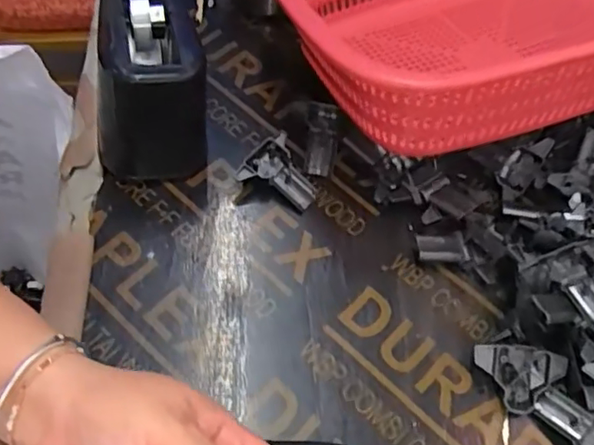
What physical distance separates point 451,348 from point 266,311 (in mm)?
133

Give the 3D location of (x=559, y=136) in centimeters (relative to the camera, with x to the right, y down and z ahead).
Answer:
(20.3, -6.4, 49.0)

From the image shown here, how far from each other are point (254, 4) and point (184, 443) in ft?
1.51

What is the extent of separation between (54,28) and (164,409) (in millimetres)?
928

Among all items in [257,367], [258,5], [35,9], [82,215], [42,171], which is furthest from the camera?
[35,9]

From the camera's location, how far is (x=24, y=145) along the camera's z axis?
2.812 ft

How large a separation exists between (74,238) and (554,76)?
345 mm

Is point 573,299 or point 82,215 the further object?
point 82,215

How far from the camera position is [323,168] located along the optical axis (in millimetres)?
487

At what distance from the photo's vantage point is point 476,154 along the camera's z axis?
506 mm

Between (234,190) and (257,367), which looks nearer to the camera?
(257,367)

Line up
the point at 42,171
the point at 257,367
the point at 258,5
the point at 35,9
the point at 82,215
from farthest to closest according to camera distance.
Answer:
the point at 35,9 → the point at 42,171 → the point at 258,5 → the point at 82,215 → the point at 257,367

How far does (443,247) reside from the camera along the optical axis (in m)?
0.44

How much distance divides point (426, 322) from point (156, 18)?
0.30 meters

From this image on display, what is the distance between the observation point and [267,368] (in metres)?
0.41

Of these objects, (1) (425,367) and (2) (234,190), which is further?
(2) (234,190)

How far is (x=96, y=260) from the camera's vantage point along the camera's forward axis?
43.6 cm

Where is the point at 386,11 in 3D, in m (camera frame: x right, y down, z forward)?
(0.081, -0.191, 0.579)

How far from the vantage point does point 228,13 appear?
0.59 m

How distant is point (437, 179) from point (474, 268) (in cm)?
7.4

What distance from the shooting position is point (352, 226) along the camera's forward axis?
0.47 metres

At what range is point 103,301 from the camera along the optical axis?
0.42 m

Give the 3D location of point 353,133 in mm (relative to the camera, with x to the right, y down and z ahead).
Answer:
(45, -71, 508)
